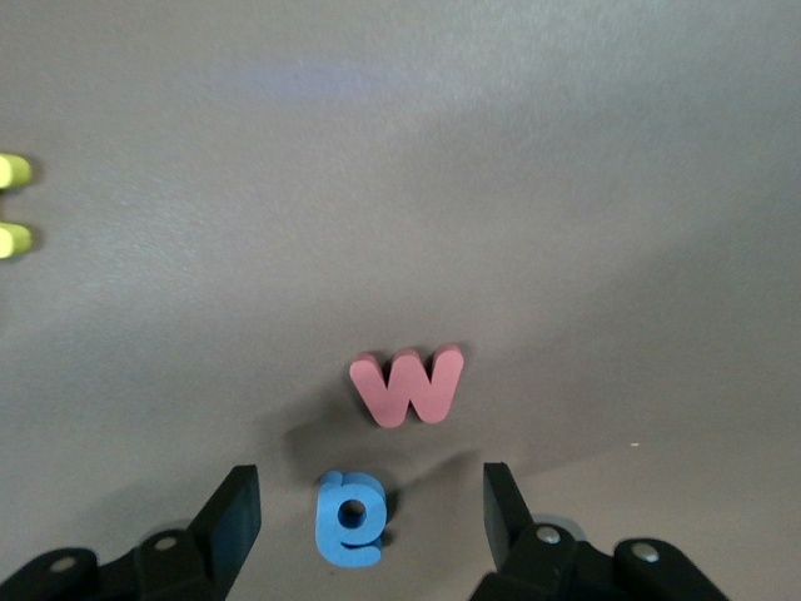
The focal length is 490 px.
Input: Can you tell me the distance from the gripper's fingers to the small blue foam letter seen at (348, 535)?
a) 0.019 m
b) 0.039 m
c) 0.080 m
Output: a
